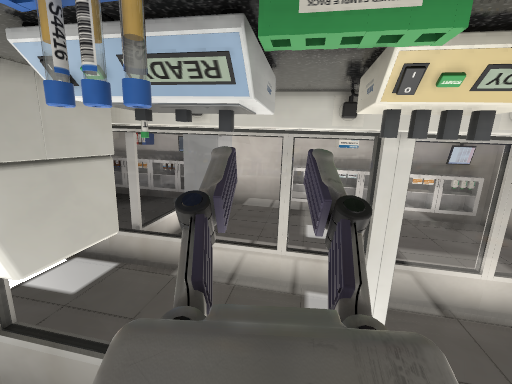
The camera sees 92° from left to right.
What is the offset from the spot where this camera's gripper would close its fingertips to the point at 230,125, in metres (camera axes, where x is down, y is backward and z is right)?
(-0.106, -0.281, -0.051)

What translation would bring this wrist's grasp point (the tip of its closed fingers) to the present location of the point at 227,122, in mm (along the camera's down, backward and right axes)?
(-110, -280, -56)

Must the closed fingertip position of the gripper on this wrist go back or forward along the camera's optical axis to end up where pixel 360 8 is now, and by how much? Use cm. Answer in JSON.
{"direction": "forward", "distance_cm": 5.4}

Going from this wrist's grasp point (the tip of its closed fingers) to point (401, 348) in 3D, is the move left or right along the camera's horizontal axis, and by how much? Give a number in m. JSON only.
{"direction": "right", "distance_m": 0.021}

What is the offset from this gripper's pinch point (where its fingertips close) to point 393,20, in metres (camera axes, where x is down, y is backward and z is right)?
(-0.124, -0.052, 0.097)

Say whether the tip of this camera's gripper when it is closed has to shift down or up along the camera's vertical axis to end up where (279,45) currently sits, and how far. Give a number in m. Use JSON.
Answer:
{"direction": "up", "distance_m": 0.131}

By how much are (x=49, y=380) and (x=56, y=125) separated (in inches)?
53.30

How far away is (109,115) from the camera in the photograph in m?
0.71

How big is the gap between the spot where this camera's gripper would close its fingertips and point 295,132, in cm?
65.3

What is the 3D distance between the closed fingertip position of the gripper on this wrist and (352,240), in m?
0.06

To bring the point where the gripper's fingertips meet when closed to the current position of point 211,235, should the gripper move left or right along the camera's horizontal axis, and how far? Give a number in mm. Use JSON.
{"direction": "left", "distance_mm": 29}

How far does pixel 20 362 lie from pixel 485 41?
1.96m

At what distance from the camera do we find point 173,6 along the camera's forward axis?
253 mm

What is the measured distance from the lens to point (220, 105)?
0.36 m

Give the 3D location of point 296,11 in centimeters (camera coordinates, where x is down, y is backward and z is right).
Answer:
(-14.6, -19.9, 3.3)

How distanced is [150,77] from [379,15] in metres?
0.26

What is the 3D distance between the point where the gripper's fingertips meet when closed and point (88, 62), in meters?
0.13

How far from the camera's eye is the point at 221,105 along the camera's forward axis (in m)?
0.36

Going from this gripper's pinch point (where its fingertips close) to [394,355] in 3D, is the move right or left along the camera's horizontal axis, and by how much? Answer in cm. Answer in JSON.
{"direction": "right", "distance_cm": 1.9}

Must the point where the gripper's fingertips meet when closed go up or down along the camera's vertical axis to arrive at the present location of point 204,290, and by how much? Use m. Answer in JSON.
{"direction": "down", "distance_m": 0.039}
